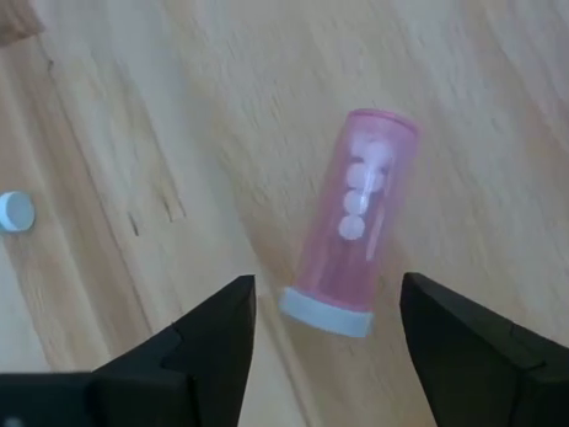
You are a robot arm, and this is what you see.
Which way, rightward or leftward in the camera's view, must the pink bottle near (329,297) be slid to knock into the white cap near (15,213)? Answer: leftward
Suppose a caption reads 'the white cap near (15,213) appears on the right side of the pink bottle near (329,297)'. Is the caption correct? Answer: no
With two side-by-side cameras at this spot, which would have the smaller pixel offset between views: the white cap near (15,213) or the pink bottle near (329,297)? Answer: the white cap
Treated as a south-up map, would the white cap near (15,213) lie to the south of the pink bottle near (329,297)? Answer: yes
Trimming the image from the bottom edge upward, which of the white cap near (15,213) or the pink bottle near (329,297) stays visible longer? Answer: the white cap
